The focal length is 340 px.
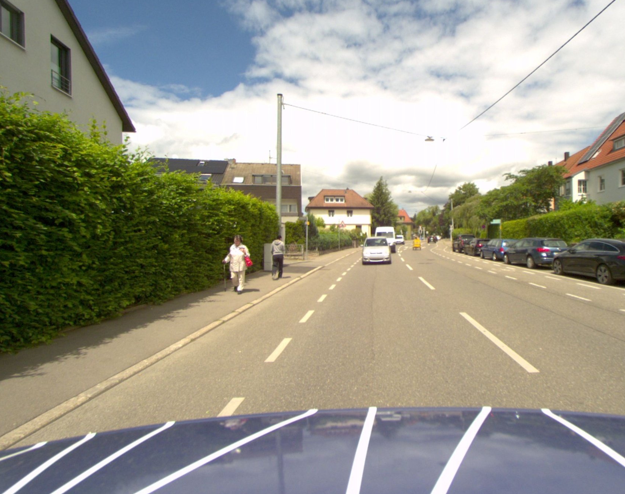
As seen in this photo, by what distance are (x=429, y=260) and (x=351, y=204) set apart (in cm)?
4255

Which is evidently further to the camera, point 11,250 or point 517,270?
point 517,270

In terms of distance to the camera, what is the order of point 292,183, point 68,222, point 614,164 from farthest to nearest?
1. point 292,183
2. point 614,164
3. point 68,222

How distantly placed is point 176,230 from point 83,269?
8.82ft

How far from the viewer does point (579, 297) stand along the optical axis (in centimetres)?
775

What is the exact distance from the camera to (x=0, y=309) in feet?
16.4

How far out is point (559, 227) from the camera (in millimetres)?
18425

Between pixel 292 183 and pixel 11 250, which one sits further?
pixel 292 183

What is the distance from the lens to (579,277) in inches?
451

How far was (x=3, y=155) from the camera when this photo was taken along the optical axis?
476cm

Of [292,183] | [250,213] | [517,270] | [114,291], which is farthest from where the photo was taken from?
[292,183]

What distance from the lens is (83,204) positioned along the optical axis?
19.0 ft

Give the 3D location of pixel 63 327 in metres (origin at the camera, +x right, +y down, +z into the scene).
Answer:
(-3.65, 1.20, 5.96)

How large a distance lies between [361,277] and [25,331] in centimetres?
1022

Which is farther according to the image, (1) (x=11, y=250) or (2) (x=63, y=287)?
(2) (x=63, y=287)

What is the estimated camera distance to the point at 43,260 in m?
5.44

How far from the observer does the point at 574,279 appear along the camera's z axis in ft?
36.0

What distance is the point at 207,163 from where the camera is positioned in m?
40.4

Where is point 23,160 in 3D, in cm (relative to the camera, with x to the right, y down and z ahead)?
(-351, -110, 496)

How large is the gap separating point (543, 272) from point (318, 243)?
17.9 meters

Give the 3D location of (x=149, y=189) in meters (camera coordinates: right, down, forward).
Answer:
(-3.59, -1.34, 8.55)

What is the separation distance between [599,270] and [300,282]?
405 inches

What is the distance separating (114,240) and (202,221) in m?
4.05
